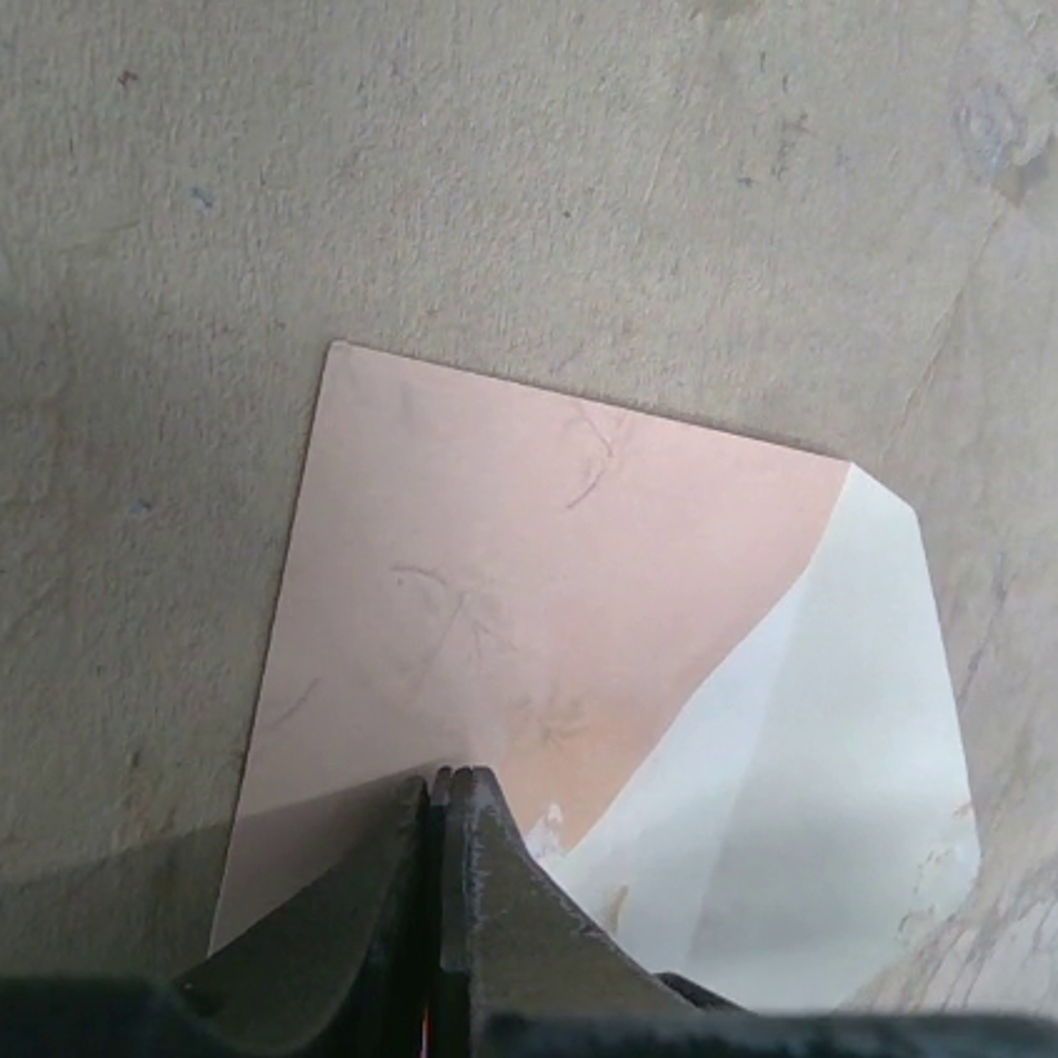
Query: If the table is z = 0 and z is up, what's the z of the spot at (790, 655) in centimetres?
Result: It's 0.0cm up.
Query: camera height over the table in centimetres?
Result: It's 10.5cm up.
